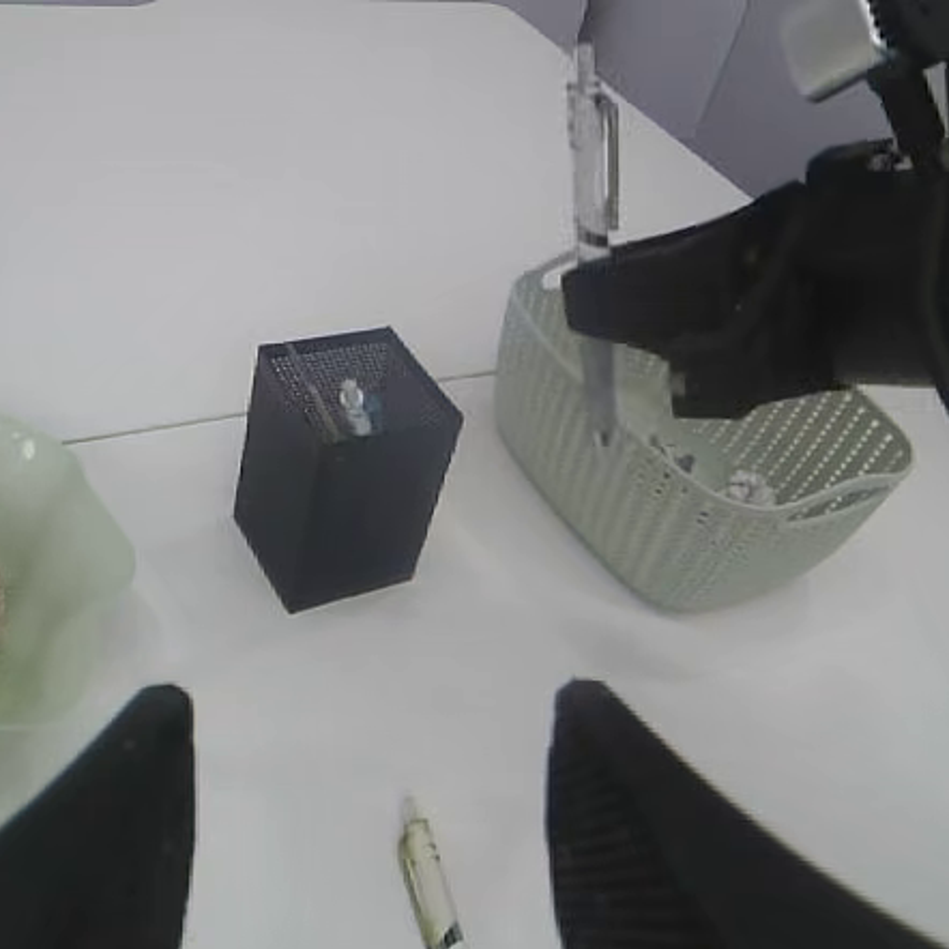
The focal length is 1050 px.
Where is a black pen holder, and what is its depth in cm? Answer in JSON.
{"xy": [355, 428], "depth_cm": 44.3}
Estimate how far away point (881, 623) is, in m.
0.58
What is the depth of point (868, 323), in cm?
33.7
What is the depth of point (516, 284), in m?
0.59
